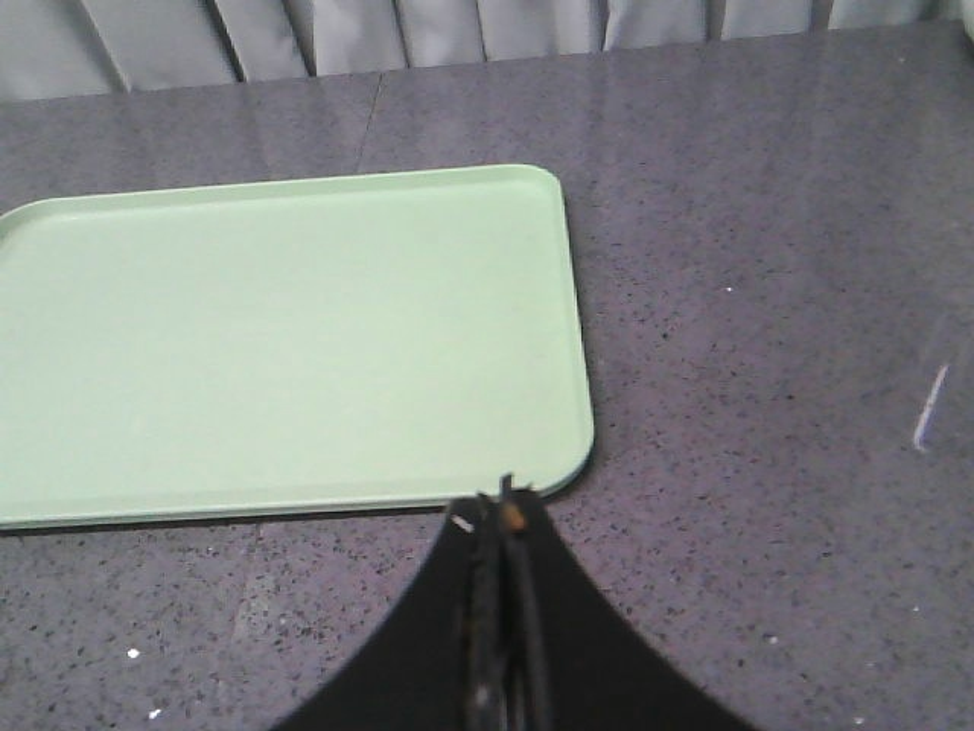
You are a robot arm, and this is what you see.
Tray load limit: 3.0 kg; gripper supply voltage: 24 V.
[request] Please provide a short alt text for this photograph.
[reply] A gripper is positioned in front of an empty light-green tray on a speckled surface.
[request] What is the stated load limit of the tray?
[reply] 3.0 kg
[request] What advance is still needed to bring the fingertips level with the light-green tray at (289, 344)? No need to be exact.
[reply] around 275 mm
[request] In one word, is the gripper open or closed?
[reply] Closed
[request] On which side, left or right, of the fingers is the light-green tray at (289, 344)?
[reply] left
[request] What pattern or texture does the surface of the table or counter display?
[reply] Speckled, stone-like pattern
